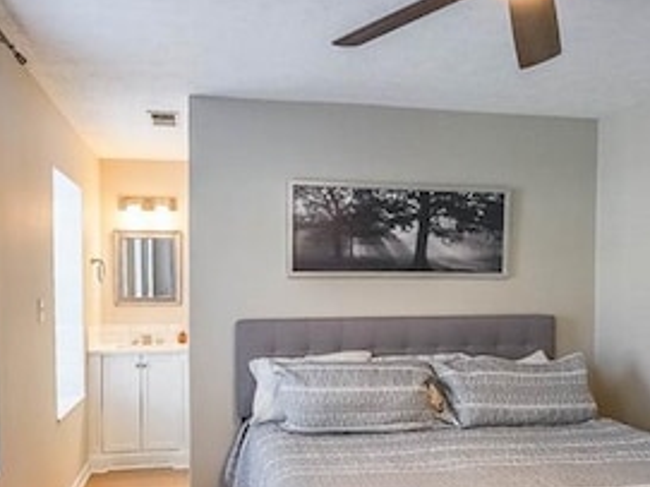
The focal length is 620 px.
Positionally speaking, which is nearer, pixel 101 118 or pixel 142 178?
pixel 101 118

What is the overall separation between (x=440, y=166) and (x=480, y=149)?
0.89ft

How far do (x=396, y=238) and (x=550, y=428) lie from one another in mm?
1301

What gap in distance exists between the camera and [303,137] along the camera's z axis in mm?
3481

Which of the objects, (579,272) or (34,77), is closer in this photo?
(34,77)

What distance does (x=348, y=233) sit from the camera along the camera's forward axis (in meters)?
3.46

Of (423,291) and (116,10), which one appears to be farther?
(423,291)

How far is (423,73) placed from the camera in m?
3.01

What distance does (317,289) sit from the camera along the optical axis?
11.3 ft

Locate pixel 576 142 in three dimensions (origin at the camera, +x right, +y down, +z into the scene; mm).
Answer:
(1510, -577, 3767)

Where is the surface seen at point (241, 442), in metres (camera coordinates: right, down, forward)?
(-0.42, 1.02, 3.08)

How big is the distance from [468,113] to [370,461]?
2.18 metres

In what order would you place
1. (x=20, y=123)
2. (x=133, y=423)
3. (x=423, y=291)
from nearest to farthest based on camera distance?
(x=20, y=123), (x=423, y=291), (x=133, y=423)

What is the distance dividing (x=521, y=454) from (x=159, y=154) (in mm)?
3548

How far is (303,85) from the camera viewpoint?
3.21 m

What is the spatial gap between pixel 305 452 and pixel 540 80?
6.86 feet

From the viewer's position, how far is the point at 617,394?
348 centimetres

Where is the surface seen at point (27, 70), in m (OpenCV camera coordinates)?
(-1.35, -0.76, 3.00)

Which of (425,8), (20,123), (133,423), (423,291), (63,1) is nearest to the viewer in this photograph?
(425,8)

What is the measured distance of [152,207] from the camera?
4974mm

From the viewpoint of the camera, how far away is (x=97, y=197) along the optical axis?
191 inches

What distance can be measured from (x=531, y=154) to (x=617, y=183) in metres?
0.51

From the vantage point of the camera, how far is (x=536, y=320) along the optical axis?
3574 mm
